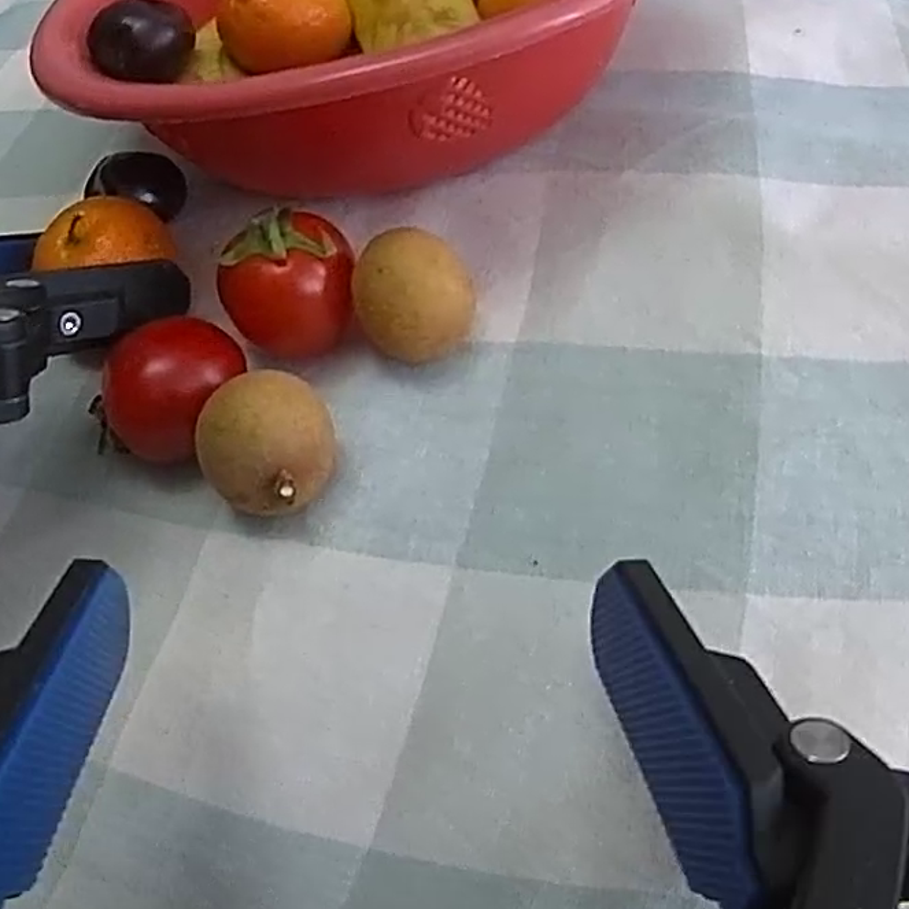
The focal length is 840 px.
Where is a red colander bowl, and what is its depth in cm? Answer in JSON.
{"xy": [422, 113], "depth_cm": 17.7}
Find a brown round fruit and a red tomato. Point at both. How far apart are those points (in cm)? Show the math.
Brown round fruit: pixel (263, 429), depth: about 15.2 cm
Red tomato: pixel (285, 274), depth: about 17.2 cm
Difference across the image: about 3.0 cm
Depth difference = 17.2 - 15.2 = 2.0 cm
Total distance = sqrt(difference across the image^2 + depth difference^2) = sqrt(3.0^2 + 2.0^2) = 3.6 cm
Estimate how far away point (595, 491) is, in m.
0.15
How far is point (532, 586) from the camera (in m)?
0.14
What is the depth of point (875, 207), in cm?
16.9
